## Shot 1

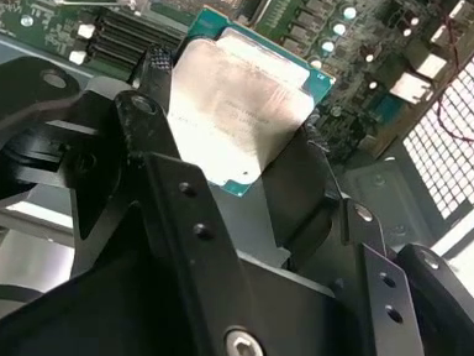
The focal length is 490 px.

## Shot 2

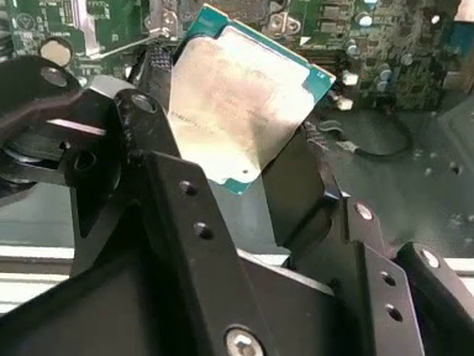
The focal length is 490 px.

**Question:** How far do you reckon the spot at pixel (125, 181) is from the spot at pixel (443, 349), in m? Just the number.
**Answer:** 0.07

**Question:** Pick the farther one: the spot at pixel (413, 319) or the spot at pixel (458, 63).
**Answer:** spot at pixel (458, 63)

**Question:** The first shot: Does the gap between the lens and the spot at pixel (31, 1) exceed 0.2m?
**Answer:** Yep

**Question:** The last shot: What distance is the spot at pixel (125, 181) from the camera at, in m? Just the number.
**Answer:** 0.09

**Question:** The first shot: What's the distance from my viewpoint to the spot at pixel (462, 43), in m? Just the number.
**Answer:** 0.31

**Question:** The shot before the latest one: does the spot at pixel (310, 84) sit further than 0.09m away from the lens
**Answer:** Yep

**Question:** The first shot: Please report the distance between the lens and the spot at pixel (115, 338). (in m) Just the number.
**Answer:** 0.07

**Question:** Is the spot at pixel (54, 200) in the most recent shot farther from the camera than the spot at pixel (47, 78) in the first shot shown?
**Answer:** Yep

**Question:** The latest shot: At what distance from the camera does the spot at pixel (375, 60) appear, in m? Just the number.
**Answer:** 0.34

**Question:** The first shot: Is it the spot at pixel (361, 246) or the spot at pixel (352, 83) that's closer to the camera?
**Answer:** spot at pixel (361, 246)

